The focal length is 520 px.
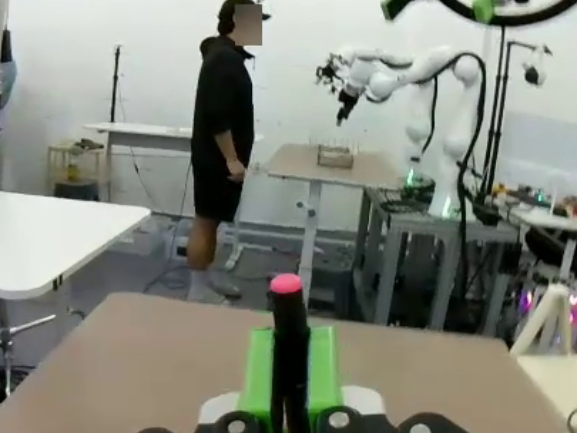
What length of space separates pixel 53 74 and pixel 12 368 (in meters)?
2.877

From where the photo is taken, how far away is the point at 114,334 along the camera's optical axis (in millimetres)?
629

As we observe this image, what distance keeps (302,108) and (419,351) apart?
3.432 m

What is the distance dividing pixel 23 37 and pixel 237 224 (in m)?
2.541

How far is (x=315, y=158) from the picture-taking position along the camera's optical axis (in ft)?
8.439

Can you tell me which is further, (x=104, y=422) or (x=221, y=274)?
(x=221, y=274)

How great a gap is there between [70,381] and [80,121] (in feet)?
13.177

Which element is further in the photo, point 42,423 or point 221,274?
point 221,274

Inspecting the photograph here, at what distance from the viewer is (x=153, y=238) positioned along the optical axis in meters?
3.817

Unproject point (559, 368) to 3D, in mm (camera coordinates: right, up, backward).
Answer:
(626, -349, -1048)

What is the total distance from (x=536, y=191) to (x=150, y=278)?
226.5cm

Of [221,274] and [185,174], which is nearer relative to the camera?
[221,274]

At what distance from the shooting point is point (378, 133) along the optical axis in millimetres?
3955

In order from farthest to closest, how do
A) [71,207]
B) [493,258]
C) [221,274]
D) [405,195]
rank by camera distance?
[221,274] → [405,195] → [493,258] → [71,207]

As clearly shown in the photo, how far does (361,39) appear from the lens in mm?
3790

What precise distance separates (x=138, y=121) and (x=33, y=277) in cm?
350.5

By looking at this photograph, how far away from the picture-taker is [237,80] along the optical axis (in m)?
2.438

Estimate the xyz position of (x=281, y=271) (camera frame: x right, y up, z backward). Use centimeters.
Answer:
(-4.7, -36.4, -341.9)

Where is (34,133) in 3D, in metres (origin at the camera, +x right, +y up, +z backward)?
(-2.233, 0.739, -4.144)

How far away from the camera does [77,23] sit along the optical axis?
12.814 feet

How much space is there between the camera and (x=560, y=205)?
2203 mm

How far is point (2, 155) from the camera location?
4217 millimetres

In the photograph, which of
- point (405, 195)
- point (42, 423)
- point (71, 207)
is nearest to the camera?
point (42, 423)
